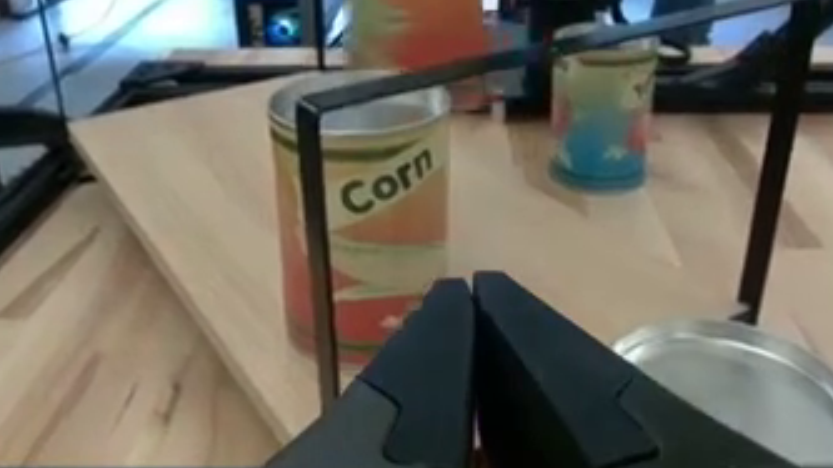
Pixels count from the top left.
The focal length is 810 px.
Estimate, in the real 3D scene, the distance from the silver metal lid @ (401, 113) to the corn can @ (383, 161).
approx. 1.0 inches
